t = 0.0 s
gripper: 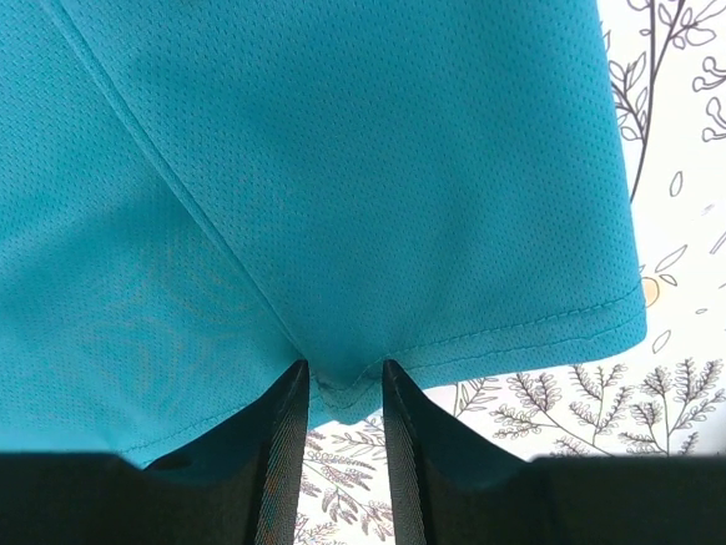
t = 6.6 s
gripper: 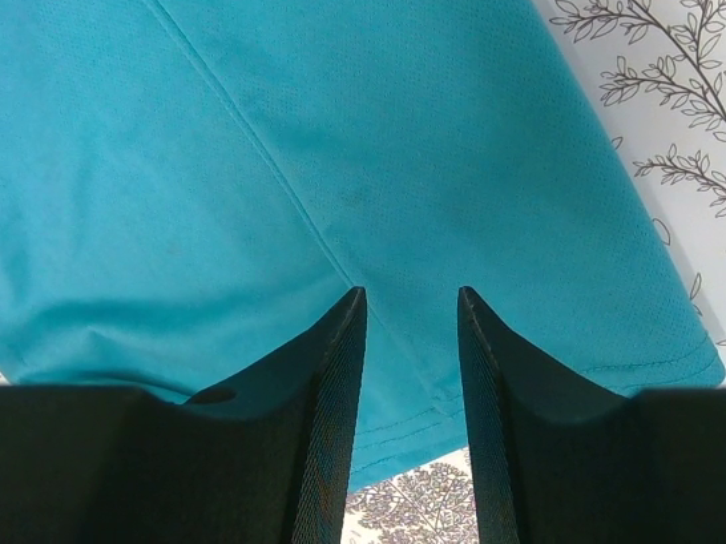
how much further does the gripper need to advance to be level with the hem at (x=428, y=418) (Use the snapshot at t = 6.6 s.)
0.3 inches
